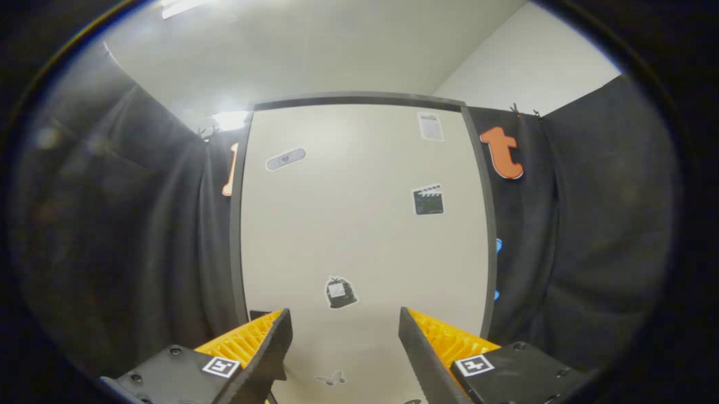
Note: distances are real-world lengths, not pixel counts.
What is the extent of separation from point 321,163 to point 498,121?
95.4 centimetres

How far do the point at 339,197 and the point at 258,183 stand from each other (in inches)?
4.25

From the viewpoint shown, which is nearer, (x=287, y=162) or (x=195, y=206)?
(x=287, y=162)

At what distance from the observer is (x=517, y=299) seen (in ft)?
2.10

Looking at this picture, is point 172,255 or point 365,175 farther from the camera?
point 172,255

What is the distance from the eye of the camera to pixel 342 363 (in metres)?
0.21

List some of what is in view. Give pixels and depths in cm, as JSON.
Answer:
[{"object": "small dark bag sticker", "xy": [341, 293], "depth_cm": 23.9}, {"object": "shoe cabinet door", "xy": [360, 240], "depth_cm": 25.6}, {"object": "clapperboard sticker", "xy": [428, 200], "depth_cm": 27.1}, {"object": "pale oblong sticker", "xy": [285, 159], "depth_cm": 27.8}]

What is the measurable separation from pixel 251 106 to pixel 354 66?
145.6 cm

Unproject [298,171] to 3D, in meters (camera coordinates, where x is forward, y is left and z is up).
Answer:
(0.274, 0.077, 0.045)

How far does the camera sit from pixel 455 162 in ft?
0.94

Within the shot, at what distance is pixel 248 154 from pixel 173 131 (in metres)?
0.83

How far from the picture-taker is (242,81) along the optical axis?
142.5 centimetres

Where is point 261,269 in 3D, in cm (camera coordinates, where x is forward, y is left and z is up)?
(24.1, 11.8, -9.2)

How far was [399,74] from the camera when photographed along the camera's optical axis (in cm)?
142.2

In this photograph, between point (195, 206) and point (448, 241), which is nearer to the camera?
point (448, 241)

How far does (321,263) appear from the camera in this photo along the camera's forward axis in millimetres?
247

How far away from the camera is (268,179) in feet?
0.89

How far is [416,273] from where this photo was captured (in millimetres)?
248
